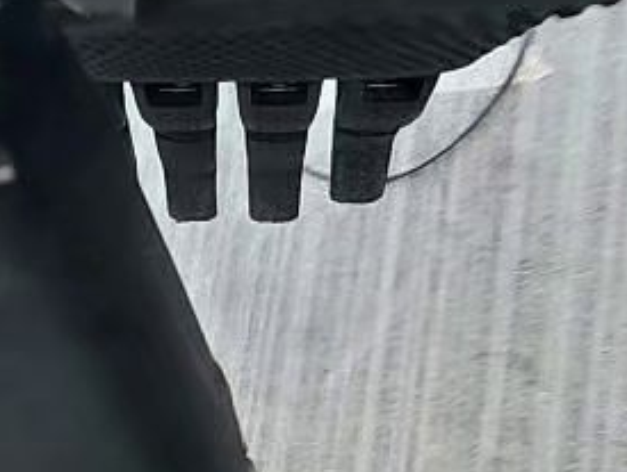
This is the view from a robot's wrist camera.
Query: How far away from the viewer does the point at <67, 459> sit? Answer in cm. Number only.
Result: 6.0
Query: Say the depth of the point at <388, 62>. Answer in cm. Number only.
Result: 8.7
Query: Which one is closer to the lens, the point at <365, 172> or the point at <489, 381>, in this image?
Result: point at <365, 172>
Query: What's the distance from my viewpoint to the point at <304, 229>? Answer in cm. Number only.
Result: 80.7
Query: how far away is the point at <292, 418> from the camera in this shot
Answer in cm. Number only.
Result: 74.5
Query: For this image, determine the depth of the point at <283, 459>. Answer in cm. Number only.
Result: 73.8
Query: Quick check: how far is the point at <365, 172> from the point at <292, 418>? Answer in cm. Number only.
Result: 62.2
